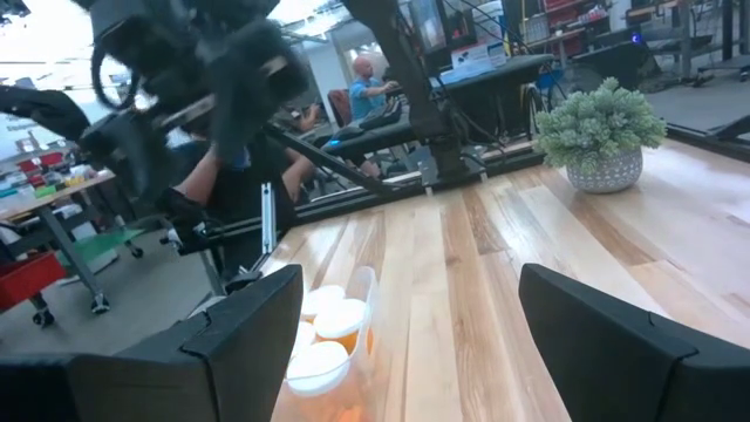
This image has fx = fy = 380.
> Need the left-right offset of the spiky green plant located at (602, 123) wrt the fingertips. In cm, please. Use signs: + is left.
-25.9
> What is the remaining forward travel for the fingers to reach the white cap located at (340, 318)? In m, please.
0.167
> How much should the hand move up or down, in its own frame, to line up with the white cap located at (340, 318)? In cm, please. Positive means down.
13.5
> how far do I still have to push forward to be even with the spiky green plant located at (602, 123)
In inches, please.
14.4
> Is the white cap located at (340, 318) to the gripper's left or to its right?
left
